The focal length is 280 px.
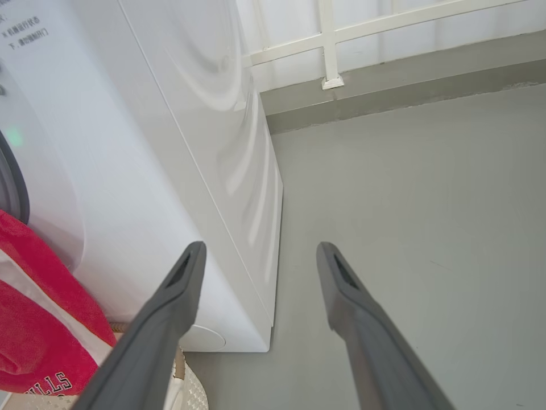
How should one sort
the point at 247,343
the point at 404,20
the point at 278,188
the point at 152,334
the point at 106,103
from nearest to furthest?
the point at 152,334, the point at 106,103, the point at 247,343, the point at 278,188, the point at 404,20

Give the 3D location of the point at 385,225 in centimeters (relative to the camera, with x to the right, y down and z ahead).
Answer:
(23.2, 4.5, 59.9)

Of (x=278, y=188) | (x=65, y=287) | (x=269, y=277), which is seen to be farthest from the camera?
(x=278, y=188)

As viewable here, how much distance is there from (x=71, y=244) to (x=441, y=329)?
51.5cm

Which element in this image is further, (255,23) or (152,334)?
(255,23)

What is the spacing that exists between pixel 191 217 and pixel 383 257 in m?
0.42

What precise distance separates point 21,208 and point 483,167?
0.84m

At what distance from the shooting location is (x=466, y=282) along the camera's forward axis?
1.534 ft

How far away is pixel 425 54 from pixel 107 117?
1.24 meters

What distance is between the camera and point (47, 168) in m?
0.23

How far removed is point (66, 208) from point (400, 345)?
0.30m

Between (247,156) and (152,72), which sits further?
(247,156)

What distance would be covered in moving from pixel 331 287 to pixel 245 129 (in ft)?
1.33

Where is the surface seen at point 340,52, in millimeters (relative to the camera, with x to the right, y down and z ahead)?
(254, -576, 1125)

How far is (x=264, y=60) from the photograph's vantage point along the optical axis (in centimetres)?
104.4

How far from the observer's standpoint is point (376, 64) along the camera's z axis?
115.1 cm

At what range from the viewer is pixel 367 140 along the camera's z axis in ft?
2.85

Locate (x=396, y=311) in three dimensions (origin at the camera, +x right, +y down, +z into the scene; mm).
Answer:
(199, 173, 455)

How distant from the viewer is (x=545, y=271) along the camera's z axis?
44.9 cm

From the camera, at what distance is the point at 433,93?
928mm

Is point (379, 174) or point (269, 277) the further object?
point (379, 174)

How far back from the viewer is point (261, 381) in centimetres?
41.1

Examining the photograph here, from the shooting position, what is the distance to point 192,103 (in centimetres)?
27.3
